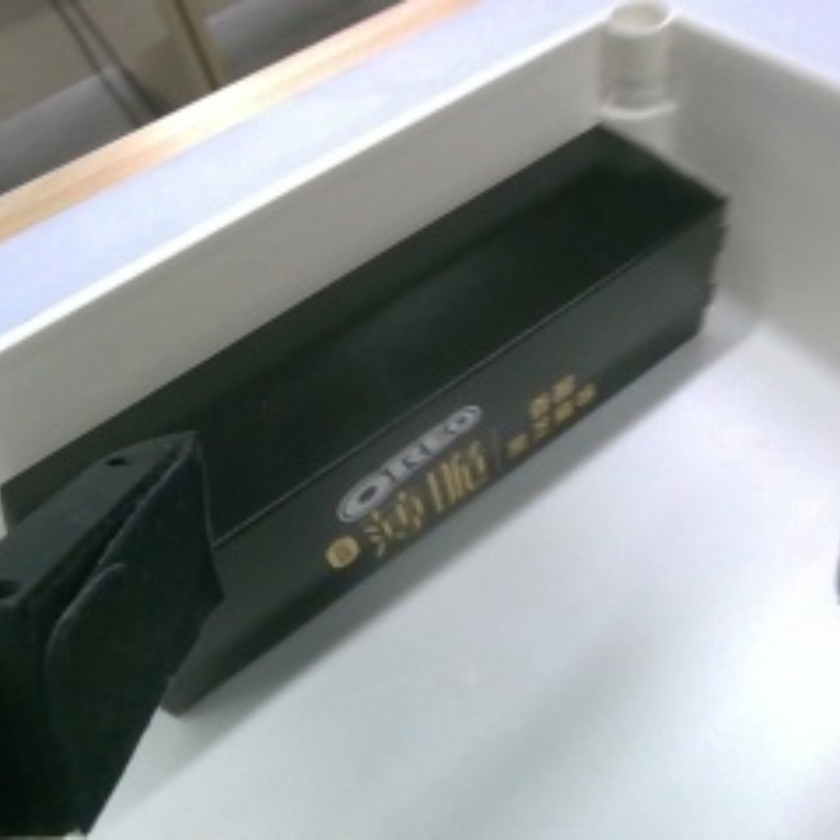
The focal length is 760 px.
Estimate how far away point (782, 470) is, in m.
0.209
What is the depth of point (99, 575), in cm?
7.3
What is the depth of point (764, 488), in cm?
20.6
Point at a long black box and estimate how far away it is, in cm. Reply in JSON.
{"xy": [418, 376], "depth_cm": 17.6}
